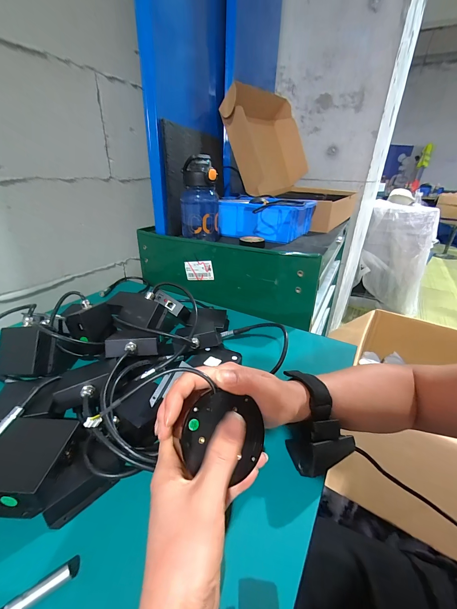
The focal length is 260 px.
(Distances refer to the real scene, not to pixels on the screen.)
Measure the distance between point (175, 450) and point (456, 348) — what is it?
1068 mm

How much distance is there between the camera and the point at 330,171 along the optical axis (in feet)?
3.695

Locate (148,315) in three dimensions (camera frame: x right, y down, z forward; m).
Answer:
(-0.136, 0.019, 0.451)

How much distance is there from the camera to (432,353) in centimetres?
95.3

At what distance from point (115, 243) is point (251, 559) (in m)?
0.669

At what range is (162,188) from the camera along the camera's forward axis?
605 millimetres

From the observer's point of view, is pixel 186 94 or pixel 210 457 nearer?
pixel 210 457

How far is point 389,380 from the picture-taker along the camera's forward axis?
0.333m

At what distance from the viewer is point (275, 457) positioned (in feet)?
0.952

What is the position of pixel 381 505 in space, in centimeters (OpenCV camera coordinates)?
(27.8, 36.5, 48.0)

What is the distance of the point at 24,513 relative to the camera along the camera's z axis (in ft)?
0.713

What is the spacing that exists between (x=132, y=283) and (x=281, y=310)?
411 mm

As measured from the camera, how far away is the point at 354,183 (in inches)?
43.75

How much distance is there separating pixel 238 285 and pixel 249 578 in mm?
517

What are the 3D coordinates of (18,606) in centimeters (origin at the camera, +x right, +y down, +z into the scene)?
(-14.4, 20.8, 18.2)

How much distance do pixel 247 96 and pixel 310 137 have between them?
41.7 cm

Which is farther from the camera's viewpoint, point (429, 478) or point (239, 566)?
point (429, 478)

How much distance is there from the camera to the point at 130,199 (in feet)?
2.230

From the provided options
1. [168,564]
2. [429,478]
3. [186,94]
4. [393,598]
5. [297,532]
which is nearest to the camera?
[168,564]

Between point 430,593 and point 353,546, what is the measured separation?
0.092 meters

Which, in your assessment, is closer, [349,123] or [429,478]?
[429,478]

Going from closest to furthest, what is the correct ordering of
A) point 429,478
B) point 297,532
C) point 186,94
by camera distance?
point 297,532 < point 429,478 < point 186,94

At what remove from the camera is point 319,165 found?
1.120 meters
